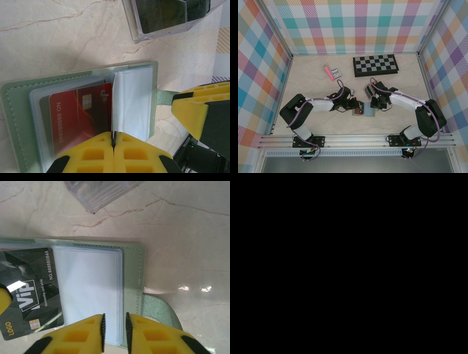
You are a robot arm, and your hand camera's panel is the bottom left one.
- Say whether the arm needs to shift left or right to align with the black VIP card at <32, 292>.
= left
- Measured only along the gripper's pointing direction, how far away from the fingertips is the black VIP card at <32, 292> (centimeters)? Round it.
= 4
